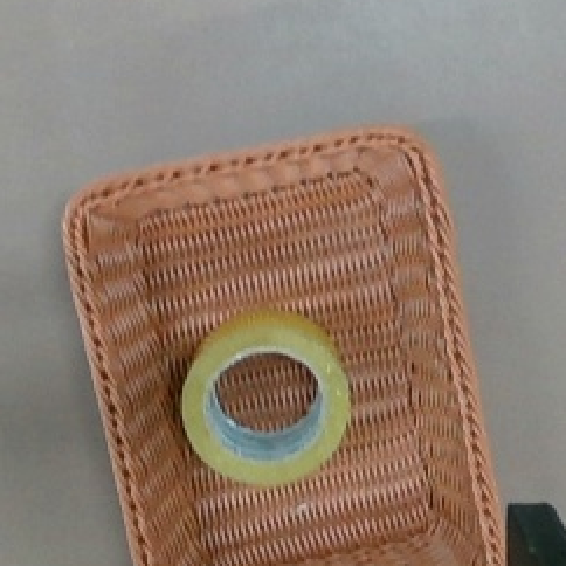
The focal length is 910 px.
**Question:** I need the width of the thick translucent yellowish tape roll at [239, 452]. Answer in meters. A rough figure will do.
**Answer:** 0.11

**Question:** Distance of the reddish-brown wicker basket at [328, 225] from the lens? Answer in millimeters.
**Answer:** 633

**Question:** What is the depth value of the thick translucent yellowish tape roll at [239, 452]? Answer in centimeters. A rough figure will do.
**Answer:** 61

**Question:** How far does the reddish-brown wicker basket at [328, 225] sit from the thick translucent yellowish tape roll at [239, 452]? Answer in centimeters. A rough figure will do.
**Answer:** 17

